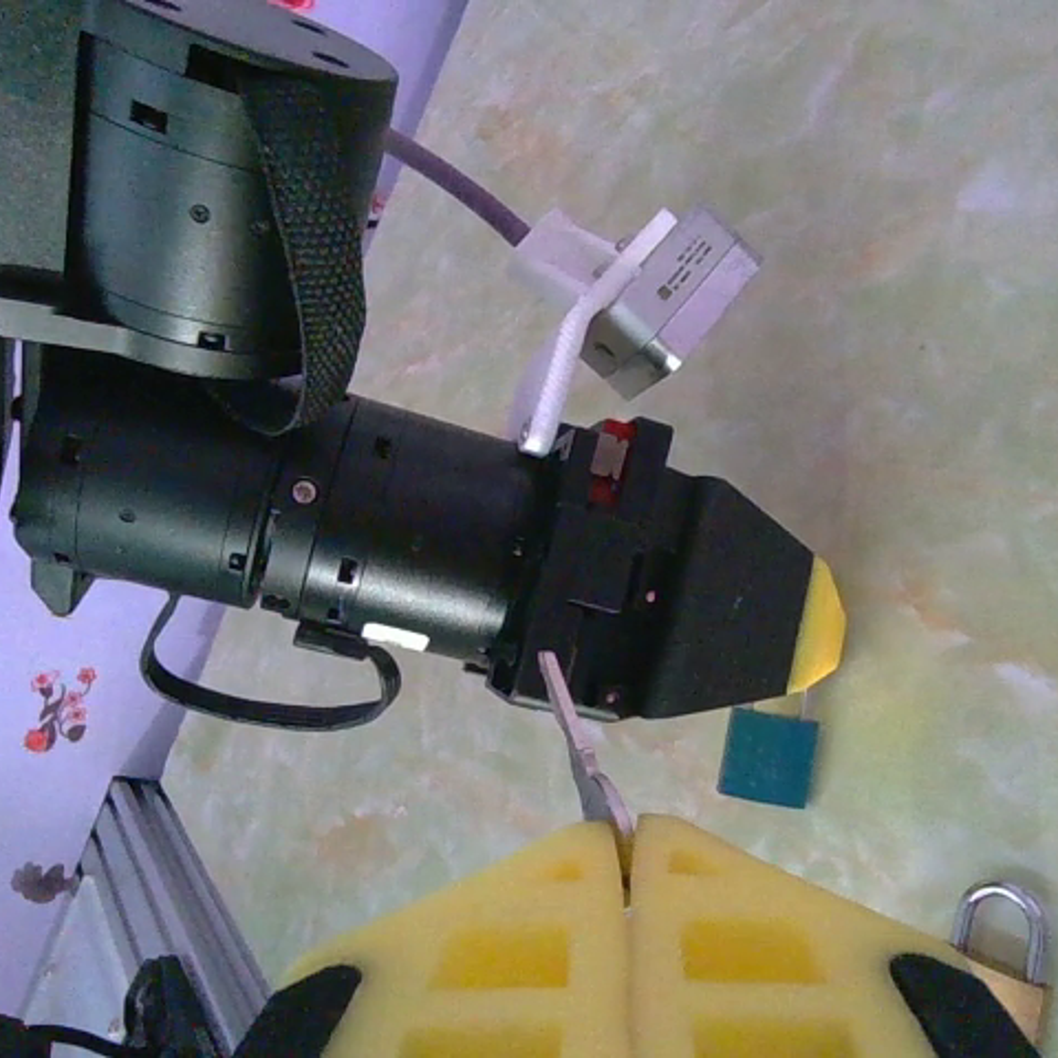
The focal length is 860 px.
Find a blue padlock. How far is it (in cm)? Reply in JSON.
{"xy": [770, 748], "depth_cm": 24.3}
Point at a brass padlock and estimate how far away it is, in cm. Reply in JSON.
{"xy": [1026, 992], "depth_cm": 18.1}
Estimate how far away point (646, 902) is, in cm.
7.1
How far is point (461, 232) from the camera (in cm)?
51.6
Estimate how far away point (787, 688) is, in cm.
21.6
